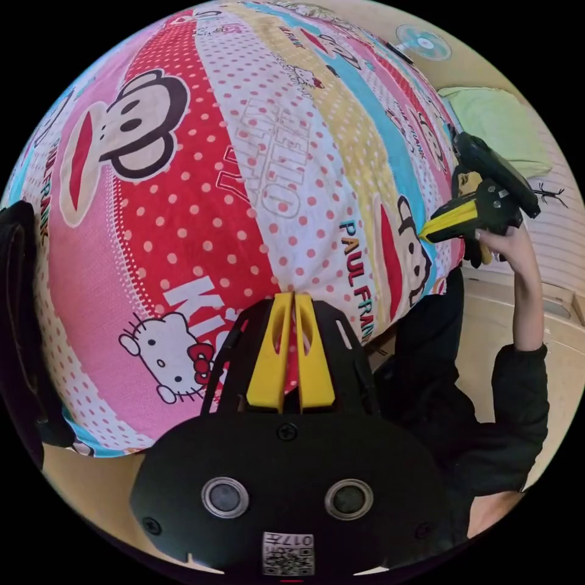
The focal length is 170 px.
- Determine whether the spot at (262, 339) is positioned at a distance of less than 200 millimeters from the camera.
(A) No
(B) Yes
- (B)
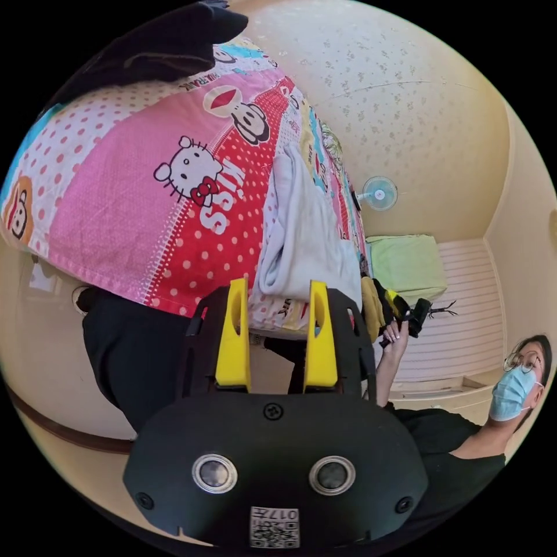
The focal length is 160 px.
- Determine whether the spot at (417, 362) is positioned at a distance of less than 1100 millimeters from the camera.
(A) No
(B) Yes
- (A)
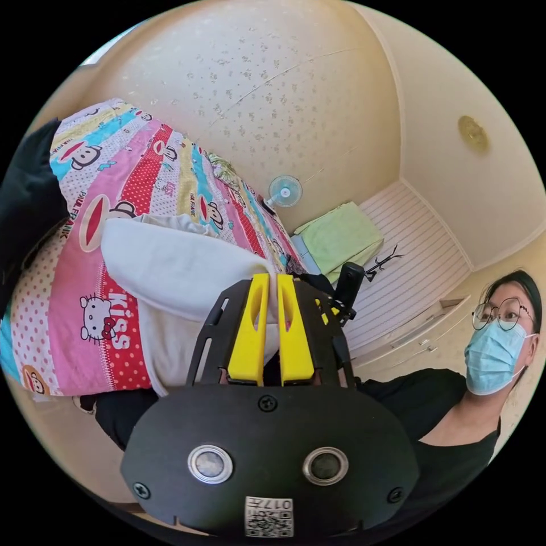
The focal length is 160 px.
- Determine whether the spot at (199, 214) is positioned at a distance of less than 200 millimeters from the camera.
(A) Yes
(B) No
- (B)
